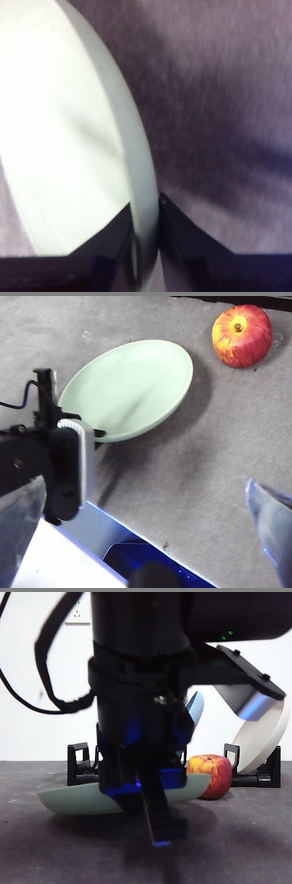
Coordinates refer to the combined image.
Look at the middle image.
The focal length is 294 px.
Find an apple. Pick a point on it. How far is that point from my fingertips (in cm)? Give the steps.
Where the fingertips would meet: pixel (148, 487), depth ≈ 13.4 cm
Apple: pixel (241, 334), depth ≈ 34.3 cm
Forward = object depth − fingertip depth = 34.3 − 13.4 = 20.9 cm
Right of the fingertips ≈ 10.8 cm
Down from the fingertips ≈ -13.7 cm
Distance = √(forward² + right² + down²) = √(20.9² + 10.8² + (-13.7)²) = 27.2 cm
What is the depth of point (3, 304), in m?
0.706
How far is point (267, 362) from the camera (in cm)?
38.4
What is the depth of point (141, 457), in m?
0.395
